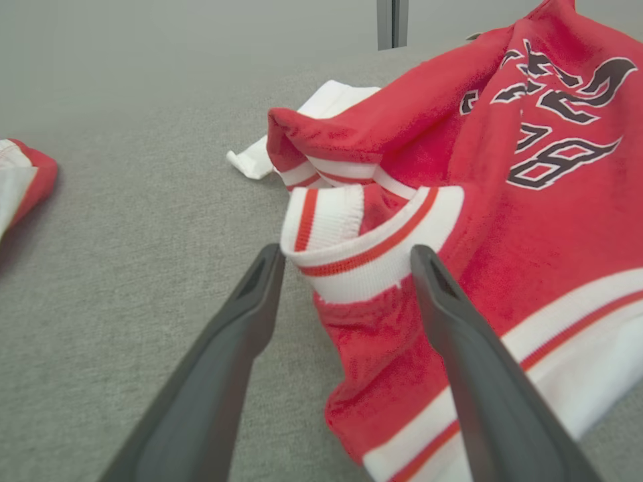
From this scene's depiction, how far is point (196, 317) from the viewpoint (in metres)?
0.16

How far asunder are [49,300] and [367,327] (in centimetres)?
16.5

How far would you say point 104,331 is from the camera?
0.526 ft

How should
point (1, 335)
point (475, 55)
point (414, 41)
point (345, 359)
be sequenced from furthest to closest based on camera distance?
point (414, 41), point (475, 55), point (1, 335), point (345, 359)

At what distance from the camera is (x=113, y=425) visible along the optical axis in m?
0.14

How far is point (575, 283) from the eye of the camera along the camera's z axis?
0.12 meters

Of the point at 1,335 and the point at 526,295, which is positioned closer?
the point at 526,295

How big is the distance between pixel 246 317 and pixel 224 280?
0.09 meters

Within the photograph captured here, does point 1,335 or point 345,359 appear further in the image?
point 1,335

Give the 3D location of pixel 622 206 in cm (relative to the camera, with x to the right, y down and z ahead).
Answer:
(14.6, -1.7, 14.1)

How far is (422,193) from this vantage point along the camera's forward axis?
12.5 centimetres

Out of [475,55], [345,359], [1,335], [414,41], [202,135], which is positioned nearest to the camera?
[345,359]

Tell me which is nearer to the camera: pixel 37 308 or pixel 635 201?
pixel 635 201

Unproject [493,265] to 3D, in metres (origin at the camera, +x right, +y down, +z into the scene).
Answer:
(0.076, 0.011, 0.138)

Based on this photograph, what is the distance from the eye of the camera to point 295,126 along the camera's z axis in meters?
0.14

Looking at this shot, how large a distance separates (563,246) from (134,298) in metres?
0.20

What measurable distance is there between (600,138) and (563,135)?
0.069 ft

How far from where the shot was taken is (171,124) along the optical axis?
0.29m

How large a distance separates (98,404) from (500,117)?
8.88 inches

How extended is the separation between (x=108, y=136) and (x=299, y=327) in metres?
0.27

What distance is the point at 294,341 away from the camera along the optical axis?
141 millimetres

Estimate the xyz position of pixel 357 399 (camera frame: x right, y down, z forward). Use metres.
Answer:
(0.013, 0.057, 0.118)

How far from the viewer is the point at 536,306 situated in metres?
0.12
